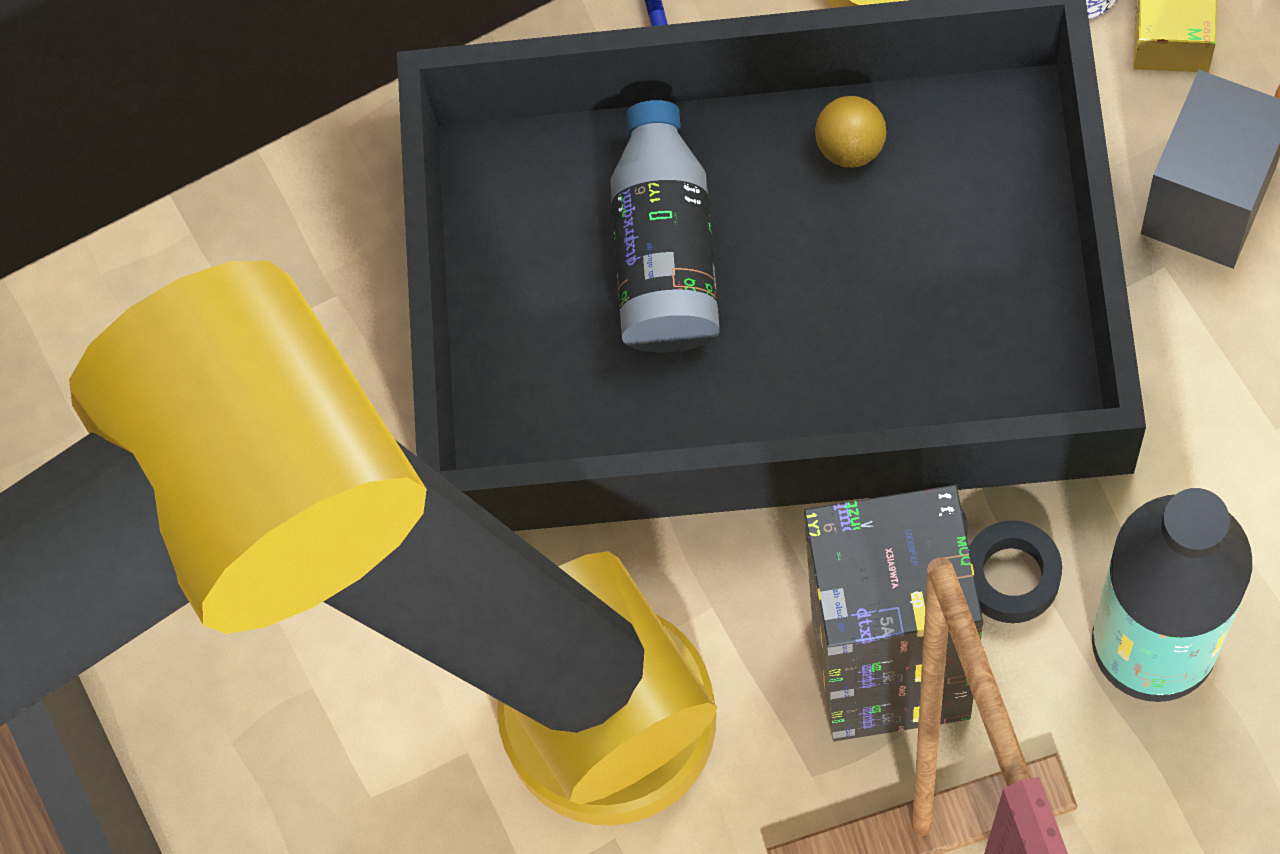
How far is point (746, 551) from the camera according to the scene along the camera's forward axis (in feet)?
5.130

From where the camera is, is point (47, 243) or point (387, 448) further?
point (47, 243)

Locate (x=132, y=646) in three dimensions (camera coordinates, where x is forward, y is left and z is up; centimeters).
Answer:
(157.2, 27.7, -12.0)

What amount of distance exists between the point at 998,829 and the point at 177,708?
2.028 ft

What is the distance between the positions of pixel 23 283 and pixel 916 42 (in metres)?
0.526

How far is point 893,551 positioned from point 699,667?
0.612 ft

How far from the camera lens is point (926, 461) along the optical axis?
1.517 metres

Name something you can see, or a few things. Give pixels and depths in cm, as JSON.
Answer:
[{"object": "bottle", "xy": [1170, 595], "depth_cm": 136.7}, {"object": "box", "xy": [884, 606], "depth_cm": 135.0}]

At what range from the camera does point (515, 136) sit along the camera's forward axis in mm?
1655

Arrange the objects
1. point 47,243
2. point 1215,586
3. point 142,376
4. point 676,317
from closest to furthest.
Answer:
1. point 142,376
2. point 1215,586
3. point 676,317
4. point 47,243

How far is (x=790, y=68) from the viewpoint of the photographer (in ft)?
5.332

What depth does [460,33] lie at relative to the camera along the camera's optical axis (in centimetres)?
217.6

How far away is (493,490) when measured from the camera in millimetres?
1511

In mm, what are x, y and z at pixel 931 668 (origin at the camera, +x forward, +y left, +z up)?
(1177, -119, -99)

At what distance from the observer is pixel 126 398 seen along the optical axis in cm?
95.3

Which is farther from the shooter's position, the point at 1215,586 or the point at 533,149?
the point at 533,149

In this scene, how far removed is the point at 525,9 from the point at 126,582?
1.291 meters

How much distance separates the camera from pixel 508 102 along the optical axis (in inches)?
64.55
